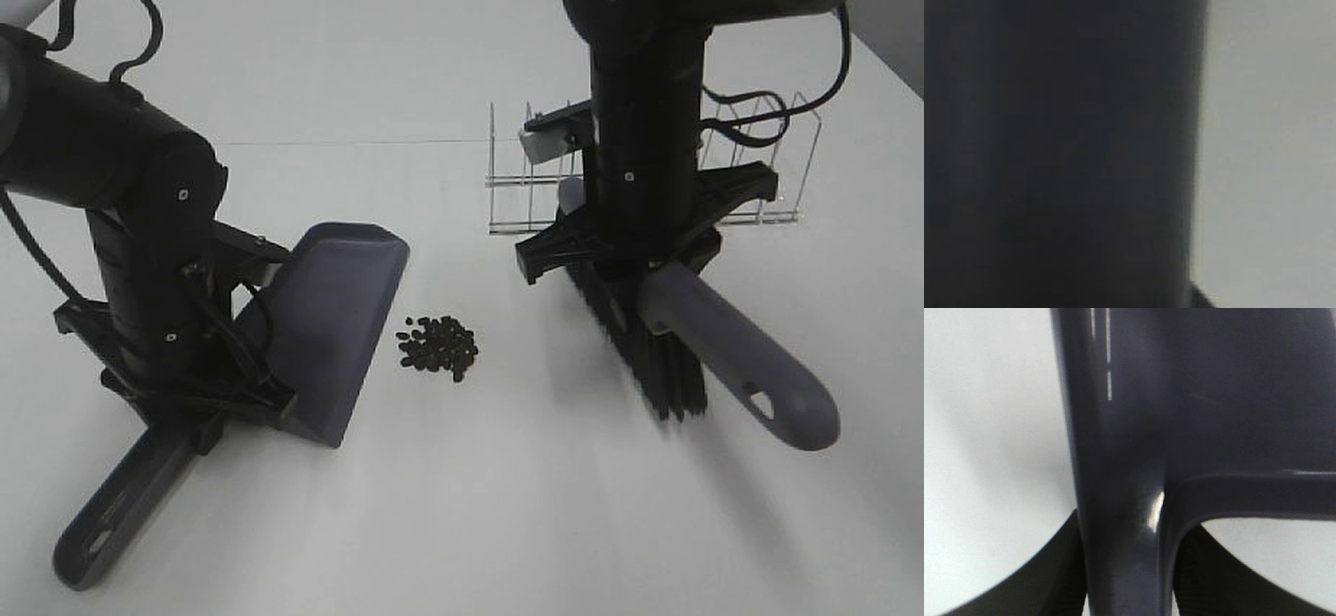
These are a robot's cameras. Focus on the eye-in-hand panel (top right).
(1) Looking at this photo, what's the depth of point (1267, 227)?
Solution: 22.9 centimetres
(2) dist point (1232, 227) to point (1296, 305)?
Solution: 3.6 centimetres
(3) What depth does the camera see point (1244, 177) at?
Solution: 21.9 centimetres
